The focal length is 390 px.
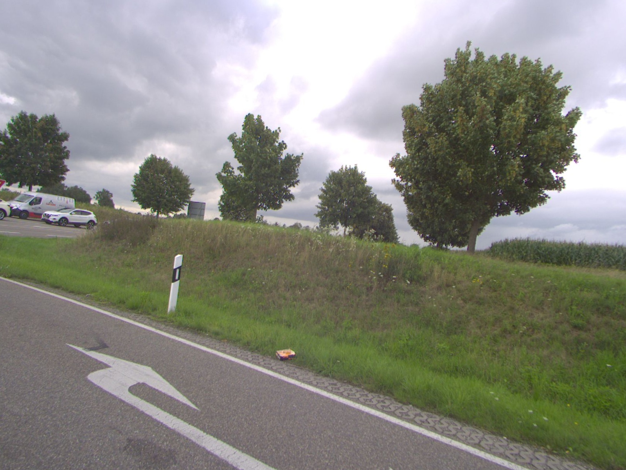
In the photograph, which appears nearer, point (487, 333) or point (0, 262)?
point (487, 333)

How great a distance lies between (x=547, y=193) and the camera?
1759cm

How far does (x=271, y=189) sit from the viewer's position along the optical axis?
61.8 feet

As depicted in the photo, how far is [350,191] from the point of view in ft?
136

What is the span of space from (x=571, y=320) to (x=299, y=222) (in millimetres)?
6923

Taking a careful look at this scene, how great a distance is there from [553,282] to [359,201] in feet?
113

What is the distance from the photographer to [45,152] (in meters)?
43.5

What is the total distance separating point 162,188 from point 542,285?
2281 inches

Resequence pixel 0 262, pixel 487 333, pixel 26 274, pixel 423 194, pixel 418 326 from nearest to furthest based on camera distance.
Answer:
pixel 487 333 → pixel 418 326 → pixel 26 274 → pixel 0 262 → pixel 423 194

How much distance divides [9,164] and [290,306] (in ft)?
158

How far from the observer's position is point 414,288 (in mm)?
7902

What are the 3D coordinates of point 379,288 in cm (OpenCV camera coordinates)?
(142, 110, 820)

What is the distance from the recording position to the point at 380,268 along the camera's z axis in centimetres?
864

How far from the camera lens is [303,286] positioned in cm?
890

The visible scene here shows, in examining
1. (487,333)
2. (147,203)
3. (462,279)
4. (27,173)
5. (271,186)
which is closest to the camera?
(487,333)

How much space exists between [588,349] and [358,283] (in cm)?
427

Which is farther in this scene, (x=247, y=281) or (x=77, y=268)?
(x=77, y=268)

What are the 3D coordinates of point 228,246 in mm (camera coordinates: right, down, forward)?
(-2476, 314, 11340)

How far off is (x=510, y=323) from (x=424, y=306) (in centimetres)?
149

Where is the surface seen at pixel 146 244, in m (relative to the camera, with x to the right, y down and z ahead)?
(-5.62, 0.31, 13.04)

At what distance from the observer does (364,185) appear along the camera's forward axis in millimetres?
44495

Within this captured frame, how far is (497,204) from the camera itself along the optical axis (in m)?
18.5
